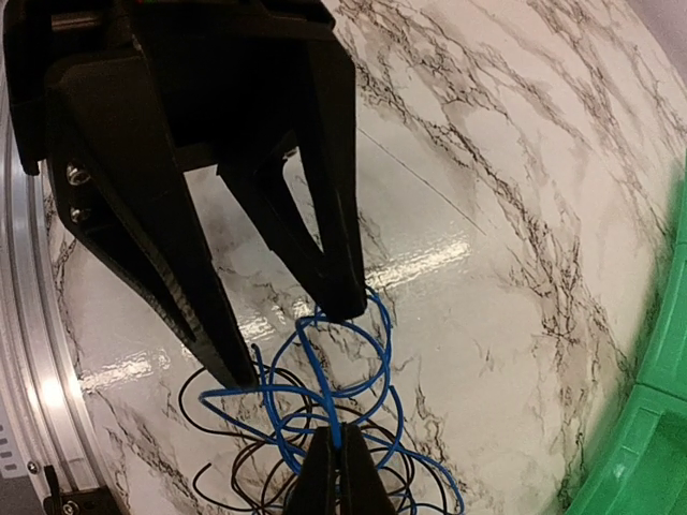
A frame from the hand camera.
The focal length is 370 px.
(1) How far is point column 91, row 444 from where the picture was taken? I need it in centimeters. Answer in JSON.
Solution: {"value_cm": 19.2}
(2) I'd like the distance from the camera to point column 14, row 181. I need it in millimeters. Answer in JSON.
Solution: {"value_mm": 227}
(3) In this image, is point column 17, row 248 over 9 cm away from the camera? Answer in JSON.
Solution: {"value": true}
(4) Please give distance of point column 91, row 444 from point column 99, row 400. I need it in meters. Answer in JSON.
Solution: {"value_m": 0.035}
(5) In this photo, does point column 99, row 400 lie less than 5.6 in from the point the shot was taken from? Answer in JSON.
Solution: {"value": false}
